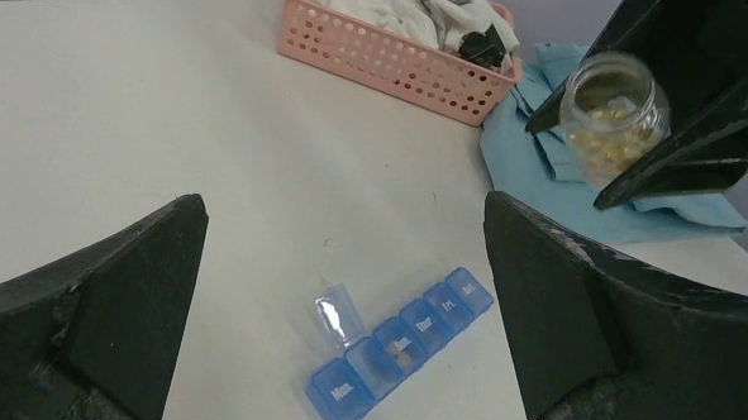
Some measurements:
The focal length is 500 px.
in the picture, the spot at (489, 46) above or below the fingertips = above
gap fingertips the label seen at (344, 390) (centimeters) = 22
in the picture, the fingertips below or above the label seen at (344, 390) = above
